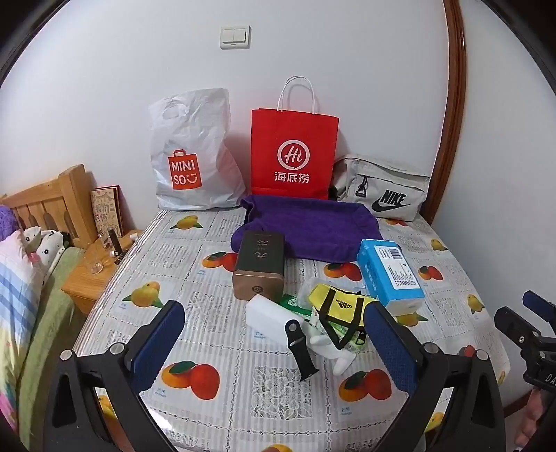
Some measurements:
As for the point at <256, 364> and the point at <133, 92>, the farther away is the point at <133, 92>.
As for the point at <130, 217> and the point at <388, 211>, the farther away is the point at <130, 217>.
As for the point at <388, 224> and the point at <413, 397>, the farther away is the point at <388, 224>.
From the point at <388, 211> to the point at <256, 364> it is 572 millimeters.
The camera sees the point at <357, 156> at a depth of 554 millimeters.
